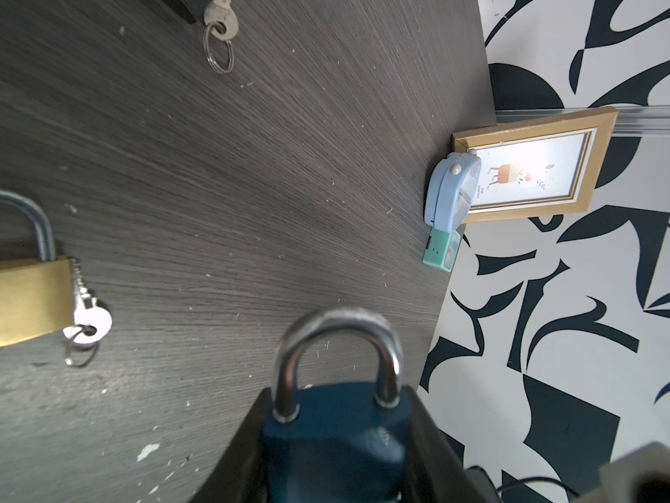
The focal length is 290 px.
* **front-most of the spot at pixel (x=8, y=290), the spot at pixel (x=87, y=242):** spot at pixel (x=8, y=290)
* **farther from camera (the spot at pixel (x=260, y=84) vs the spot at pixel (x=242, y=416)):** spot at pixel (x=242, y=416)
* **measured distance the spot at pixel (x=260, y=84) to the spot at pixel (x=55, y=144) (inches):** 4.0
* **the spot at pixel (x=505, y=37) depth from viewpoint (inches):** 18.6
* **more distant: the spot at pixel (x=147, y=146) or the spot at pixel (x=55, y=144):** spot at pixel (x=147, y=146)
* **the spot at pixel (x=147, y=146) ↔ the spot at pixel (x=242, y=416) distance (inches):** 7.2
